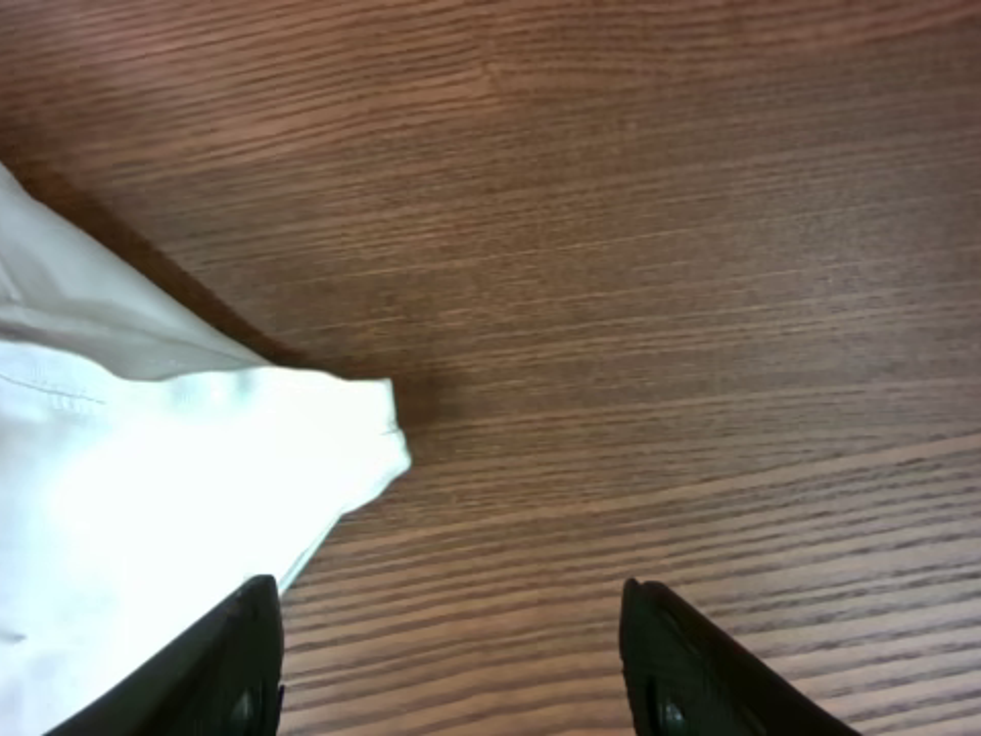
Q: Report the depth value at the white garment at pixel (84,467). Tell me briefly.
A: About 0.180 meters from the camera.
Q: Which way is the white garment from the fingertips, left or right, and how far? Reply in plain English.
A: 0.105 meters to the left to line up with the white garment.
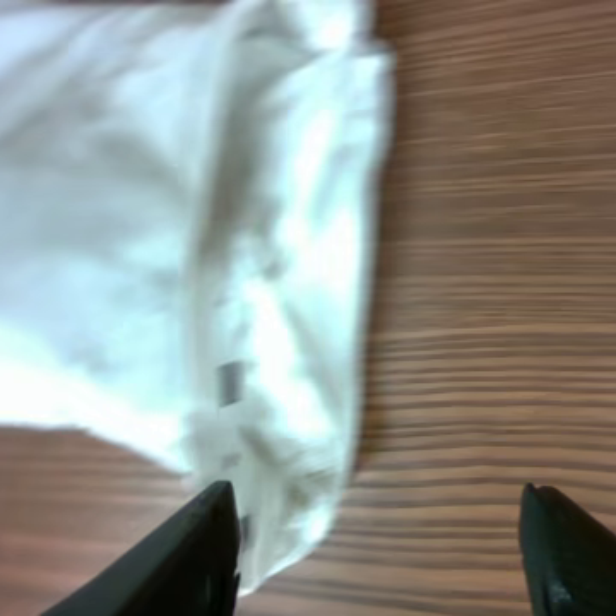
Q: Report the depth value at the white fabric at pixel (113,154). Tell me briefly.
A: About 0.208 meters from the camera.
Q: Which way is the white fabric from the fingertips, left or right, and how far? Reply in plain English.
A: 0.105 meters to the left to line up with the white fabric.
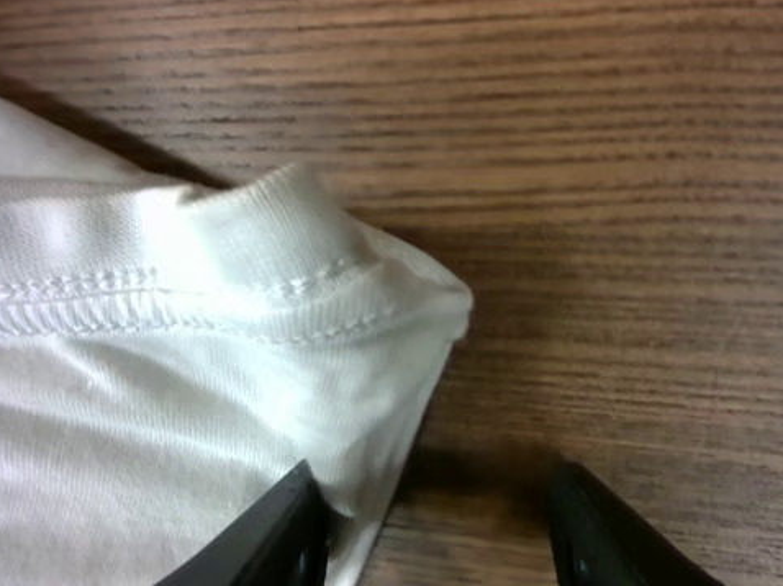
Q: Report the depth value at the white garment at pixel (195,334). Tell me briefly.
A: About 0.096 meters from the camera.
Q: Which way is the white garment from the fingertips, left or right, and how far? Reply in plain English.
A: 0.046 meters to the left to line up with the white garment.
